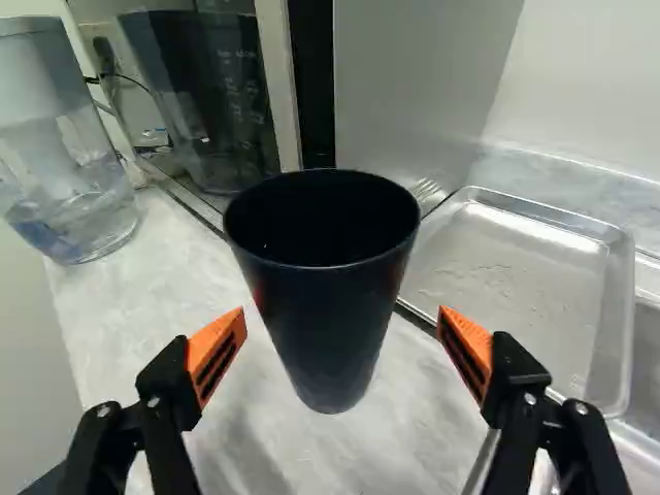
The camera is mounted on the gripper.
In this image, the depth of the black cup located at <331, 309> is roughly 9.7 cm.
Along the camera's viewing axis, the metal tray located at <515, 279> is 29.9 cm out.
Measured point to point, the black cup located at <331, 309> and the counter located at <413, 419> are 15.3 cm apart.
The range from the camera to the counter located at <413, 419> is 19.1 cm.
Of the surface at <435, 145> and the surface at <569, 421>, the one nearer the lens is the surface at <569, 421>.
